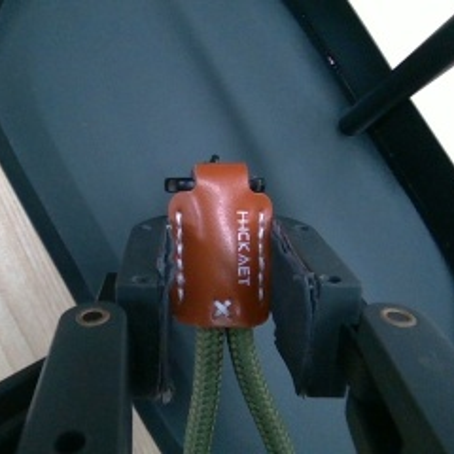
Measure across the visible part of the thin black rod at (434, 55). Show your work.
Real span: about 1.1 cm
Edges: (425, 42), (445, 69)
Apparent span = sqrt((445 - 425)^2 + (69 - 42)^2) = 34 px
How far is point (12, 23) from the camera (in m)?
0.192
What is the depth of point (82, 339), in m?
0.064
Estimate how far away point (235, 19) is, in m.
0.196
